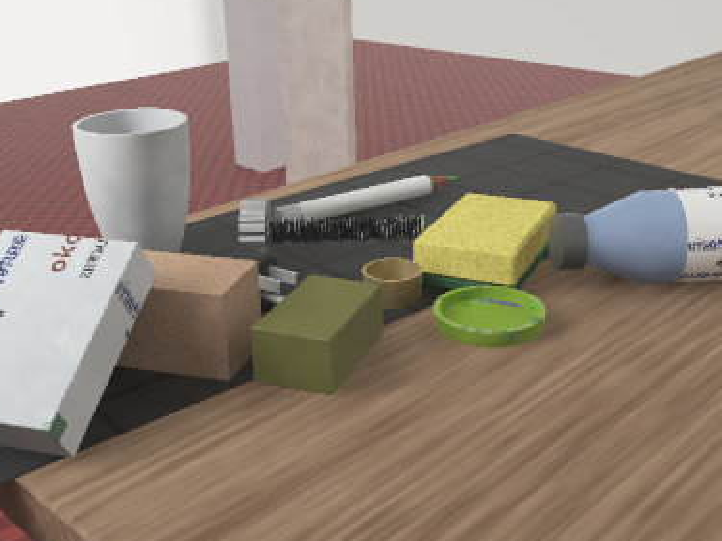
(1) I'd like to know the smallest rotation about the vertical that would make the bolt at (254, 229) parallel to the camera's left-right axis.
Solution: 0 degrees.
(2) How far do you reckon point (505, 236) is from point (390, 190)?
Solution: 0.15 meters.
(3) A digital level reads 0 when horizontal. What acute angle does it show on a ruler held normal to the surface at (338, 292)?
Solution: 90 degrees.
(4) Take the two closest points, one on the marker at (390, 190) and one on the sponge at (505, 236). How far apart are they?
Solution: 0.07 meters.
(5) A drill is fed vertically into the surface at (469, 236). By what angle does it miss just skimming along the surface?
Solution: 89 degrees.
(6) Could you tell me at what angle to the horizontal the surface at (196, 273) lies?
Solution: 0 degrees.
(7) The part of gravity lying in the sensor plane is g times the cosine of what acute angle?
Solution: 23 degrees.
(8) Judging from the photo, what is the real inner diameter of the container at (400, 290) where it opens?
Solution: 0.03 meters.
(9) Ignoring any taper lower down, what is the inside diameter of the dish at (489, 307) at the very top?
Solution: 0.05 meters.
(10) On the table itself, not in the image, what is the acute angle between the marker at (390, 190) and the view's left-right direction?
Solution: 33 degrees.
